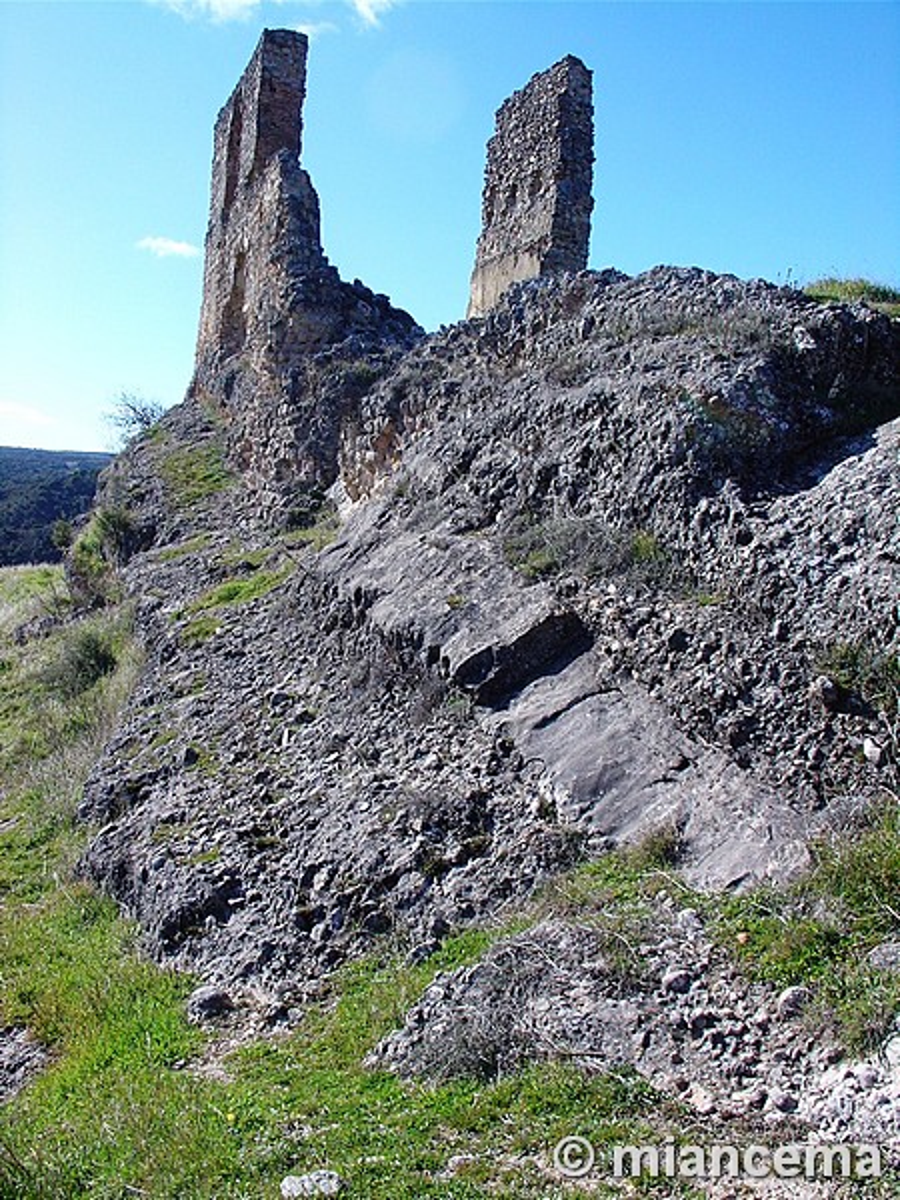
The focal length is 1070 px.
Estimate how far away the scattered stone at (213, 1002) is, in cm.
601.6
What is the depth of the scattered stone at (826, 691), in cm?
517.4
